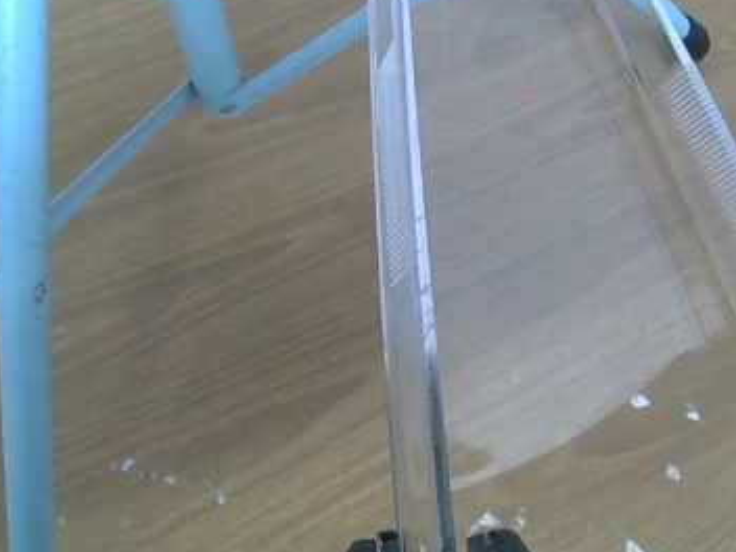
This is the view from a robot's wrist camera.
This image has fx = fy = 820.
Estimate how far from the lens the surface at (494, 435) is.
About 32.0 cm.
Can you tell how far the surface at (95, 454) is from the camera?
About 32.7 cm.
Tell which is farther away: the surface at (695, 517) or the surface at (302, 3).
The surface at (302, 3).
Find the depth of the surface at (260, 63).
About 40.6 cm.
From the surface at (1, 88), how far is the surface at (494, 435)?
About 21.1 cm.
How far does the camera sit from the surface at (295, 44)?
About 41.0 cm.
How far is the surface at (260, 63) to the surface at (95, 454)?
About 19.7 cm.
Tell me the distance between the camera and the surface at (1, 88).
About 19.8 cm.
